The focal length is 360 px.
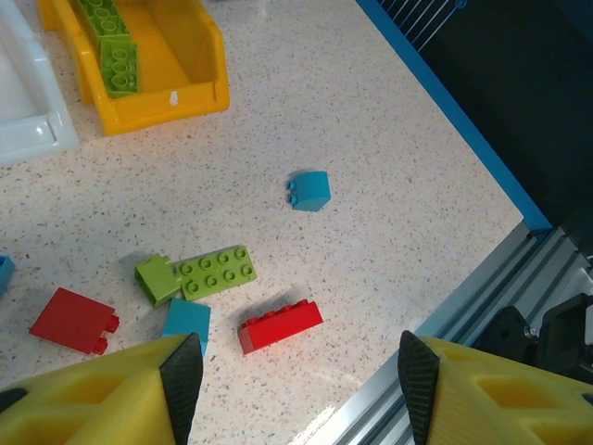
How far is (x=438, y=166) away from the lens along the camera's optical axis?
49.8cm

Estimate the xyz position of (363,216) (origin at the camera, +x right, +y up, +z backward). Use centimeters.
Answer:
(7.6, 0.6, -40.7)

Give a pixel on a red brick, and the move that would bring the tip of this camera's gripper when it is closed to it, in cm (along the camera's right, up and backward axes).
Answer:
(280, 325), offset (-1.4, -4.8, -19.1)

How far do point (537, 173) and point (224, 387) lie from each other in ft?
1.79

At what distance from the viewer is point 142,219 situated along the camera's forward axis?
1.007ft

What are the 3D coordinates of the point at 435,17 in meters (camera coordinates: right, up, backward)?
(0.225, 0.330, -0.575)

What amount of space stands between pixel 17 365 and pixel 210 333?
12.8 cm

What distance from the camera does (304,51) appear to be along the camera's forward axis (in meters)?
0.48

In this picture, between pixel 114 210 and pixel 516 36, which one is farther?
pixel 516 36

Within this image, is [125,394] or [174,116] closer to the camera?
[125,394]

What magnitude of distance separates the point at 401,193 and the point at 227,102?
0.765ft

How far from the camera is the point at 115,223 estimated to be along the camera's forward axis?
0.30 meters

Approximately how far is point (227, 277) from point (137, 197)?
10.6cm

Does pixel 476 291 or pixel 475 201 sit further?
pixel 475 201

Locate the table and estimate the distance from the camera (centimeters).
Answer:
(372, 112), 48.8 centimeters

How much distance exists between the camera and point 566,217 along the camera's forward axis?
545 mm

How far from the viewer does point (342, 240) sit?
381 mm

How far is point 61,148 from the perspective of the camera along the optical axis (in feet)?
0.91

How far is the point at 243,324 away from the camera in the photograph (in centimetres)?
29.1
